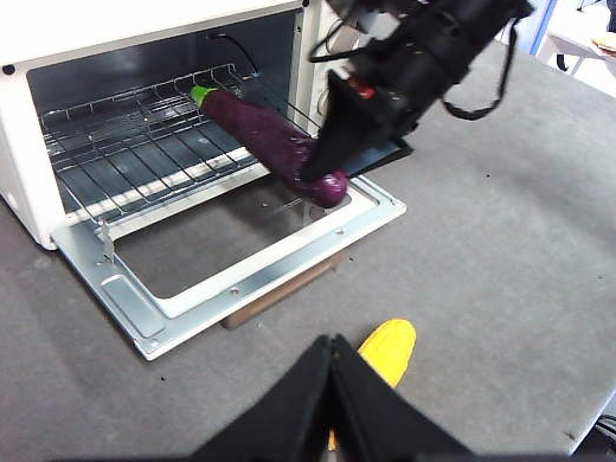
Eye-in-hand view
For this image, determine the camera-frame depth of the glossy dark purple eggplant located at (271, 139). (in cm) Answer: 44.9 cm
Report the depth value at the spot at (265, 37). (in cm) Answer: 59.0 cm
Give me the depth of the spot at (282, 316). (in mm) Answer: 484 mm
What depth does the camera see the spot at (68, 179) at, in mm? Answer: 543 mm
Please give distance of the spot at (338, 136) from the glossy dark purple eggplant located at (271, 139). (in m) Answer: 0.079 m
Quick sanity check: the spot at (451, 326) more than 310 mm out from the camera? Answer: yes
